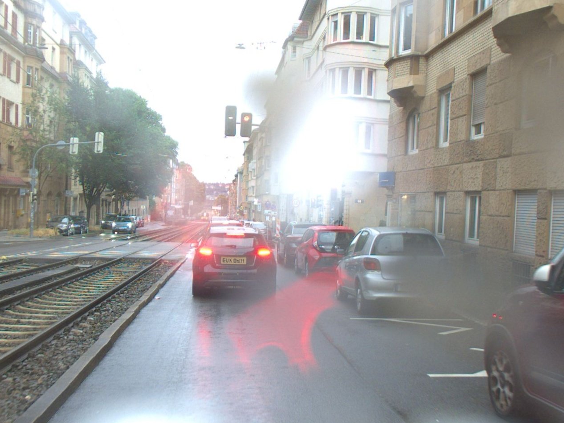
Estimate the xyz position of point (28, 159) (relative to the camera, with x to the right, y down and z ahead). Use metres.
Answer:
(-17.22, -3.37, 48.31)

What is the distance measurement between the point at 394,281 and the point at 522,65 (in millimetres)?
7688

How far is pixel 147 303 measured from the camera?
42.3 ft

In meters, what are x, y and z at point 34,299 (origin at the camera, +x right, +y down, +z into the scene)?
(-4.75, 1.60, 13.55)

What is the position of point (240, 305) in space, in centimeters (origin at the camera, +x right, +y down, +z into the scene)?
(-82, 180, 1445)

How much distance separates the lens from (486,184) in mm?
19335

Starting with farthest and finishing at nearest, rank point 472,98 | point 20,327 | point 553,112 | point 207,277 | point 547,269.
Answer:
point 472,98 → point 553,112 → point 207,277 → point 20,327 → point 547,269

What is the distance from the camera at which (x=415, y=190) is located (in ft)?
86.1

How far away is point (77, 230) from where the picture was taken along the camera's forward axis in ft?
194

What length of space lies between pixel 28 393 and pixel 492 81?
16086 millimetres

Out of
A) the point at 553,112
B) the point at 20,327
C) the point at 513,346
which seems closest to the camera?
the point at 513,346

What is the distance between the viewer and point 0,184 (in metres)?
49.4

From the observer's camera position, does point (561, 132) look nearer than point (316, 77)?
Yes

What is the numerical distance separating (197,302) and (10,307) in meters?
3.53

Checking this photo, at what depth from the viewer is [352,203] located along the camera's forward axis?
45572mm

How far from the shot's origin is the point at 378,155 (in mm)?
45702

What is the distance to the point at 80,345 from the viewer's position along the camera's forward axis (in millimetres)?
8341

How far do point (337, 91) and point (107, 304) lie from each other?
113ft

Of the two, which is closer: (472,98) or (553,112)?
(553,112)

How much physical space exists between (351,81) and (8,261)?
2765 cm

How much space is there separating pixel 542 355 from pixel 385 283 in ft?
23.0

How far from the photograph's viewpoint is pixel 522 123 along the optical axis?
1754cm
